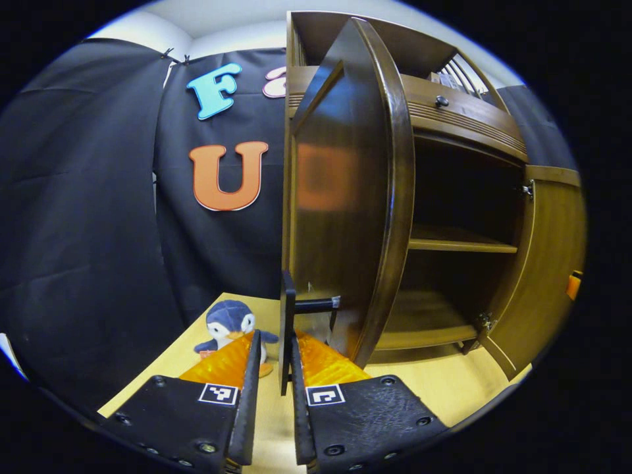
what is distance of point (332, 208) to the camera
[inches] Maybe 7.0 in.
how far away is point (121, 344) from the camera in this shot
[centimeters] Depth: 40.4 cm.
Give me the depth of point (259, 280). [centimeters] Its depth is about 81.0 cm.
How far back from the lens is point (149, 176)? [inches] Maybe 21.2 in.
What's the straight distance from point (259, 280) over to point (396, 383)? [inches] Roughly 31.6 in.
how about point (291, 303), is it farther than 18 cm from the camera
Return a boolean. false
